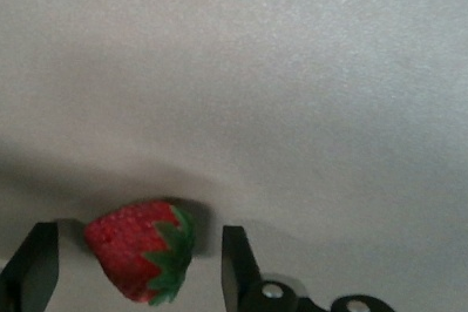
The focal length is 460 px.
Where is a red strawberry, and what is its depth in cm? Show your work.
Pixel: (142, 242)
Opposite edges: (126, 205), (173, 298)
Span in the image = sqrt((173 - 126)**2 + (298 - 205)**2) = 104 px
Actual span ~ 3.3 cm
Distance = focal length * actual span / span in the image = 460 * 3.3 / 104 = 14.6 cm
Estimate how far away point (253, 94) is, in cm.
15.0
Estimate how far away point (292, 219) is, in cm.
16.2
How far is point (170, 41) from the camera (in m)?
0.143
